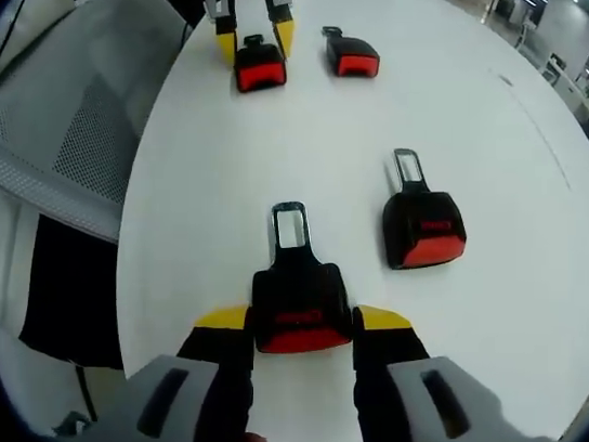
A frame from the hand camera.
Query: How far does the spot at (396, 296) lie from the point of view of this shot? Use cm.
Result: 13.7cm
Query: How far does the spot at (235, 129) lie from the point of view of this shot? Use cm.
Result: 19.4cm
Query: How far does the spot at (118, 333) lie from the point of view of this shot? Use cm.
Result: 12.2cm
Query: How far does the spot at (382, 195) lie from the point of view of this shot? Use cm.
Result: 16.6cm
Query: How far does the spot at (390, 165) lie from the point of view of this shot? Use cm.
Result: 17.8cm
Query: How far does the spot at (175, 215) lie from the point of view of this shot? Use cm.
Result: 16.0cm
